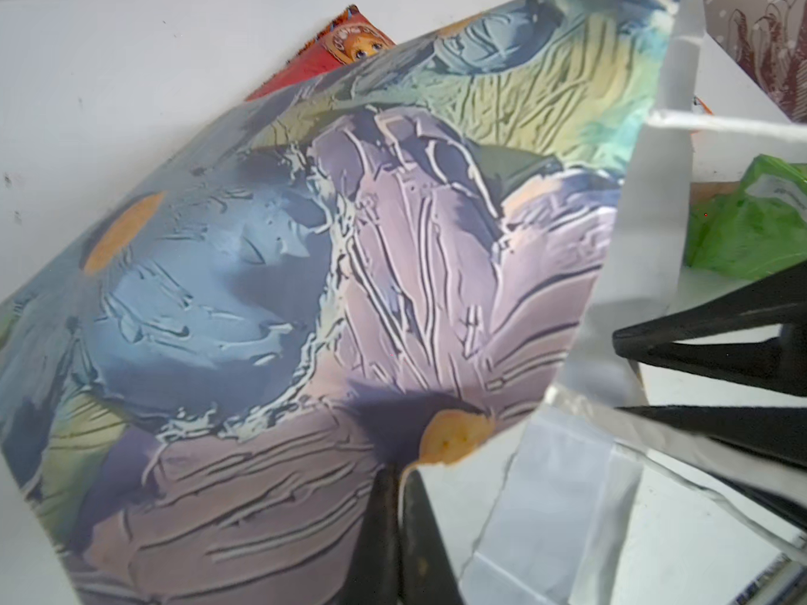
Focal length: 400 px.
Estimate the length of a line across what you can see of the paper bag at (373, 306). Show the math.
Physical size ≈ 19.0 cm
Opposite edges: (65, 571), (662, 60)
Size in pixels = √((662 - 65)² + (571 - 60)²) = 786 px
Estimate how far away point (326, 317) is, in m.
0.105
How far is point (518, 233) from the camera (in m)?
0.095
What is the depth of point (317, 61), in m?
0.349
